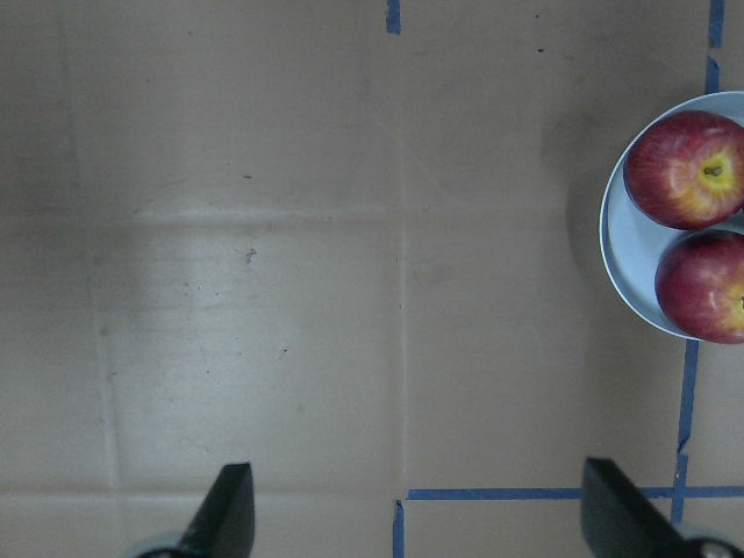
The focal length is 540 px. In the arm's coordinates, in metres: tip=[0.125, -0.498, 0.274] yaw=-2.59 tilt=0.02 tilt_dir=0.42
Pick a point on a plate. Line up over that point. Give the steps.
Plate: pixel (634, 243)
Spot straight below the gripper: (399, 319)
Error right in the image ~ 0.177 m
Error up in the image ~ 0.055 m
Image right, in the arm's axes = (cos(yaw), sin(yaw)) = (cos(-2.59), sin(-2.59)) = (-0.852, -0.524)
Image up, in the arm's axes = (-sin(yaw), cos(yaw)) = (0.524, -0.852)
Move = error right * image right + error up * image up = 0.177 * (-0.852, -0.524) + 0.055 * (0.524, -0.852) = (-0.122, -0.140) m
Target = tip + move = (0.125, -0.498) + (-0.122, -0.140) = (0.003, -0.638) m
Length of the move = sqrt((-0.122)**2 + (-0.140)**2) = 0.186 m
Already lined up (within 0.02 m)? 0.186 >= 0.02, so no
